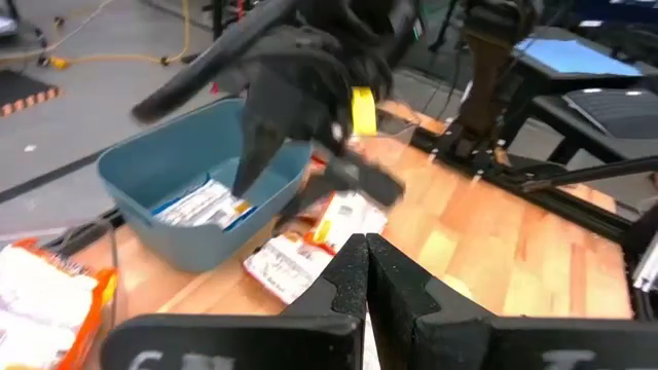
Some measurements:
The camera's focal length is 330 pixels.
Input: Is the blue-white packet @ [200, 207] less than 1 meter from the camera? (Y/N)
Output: Y
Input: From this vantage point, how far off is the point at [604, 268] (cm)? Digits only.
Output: 60.6
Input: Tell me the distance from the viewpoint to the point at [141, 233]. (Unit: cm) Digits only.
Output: 43.0
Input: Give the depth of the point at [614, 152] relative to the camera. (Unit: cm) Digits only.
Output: 85.3
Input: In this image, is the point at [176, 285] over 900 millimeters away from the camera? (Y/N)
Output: N
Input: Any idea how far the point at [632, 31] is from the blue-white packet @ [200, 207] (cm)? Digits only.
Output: 127.9
